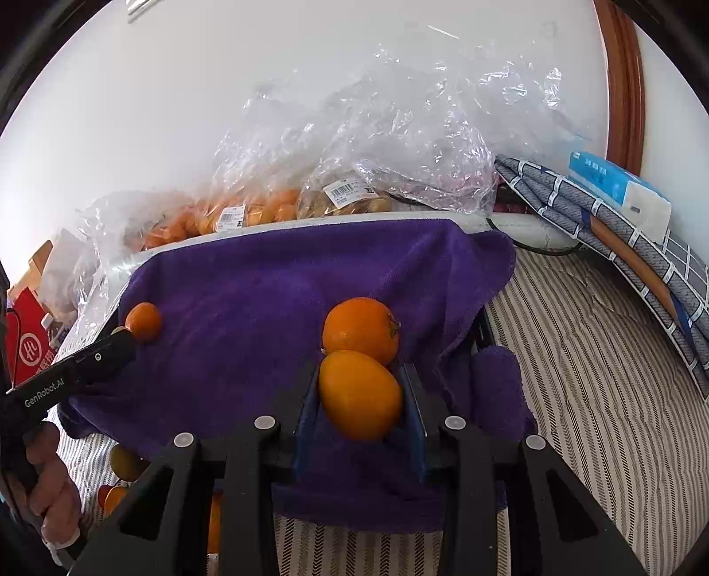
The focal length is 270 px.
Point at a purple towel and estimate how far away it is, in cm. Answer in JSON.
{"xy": [244, 305], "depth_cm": 21.5}
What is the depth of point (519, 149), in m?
0.186
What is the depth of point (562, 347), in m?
0.149
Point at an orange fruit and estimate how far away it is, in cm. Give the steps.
Position in the image: (360, 397)
Edge pixels: (331, 421), (384, 367)
Size in pixels = √((384 - 331)² + (421 - 367)²) = 76 px
Real size ≈ 3.0 cm
Distance = focal length × real size / size in pixels = 270 × 3.0 / 76 = 10.7 cm
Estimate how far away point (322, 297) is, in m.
0.200
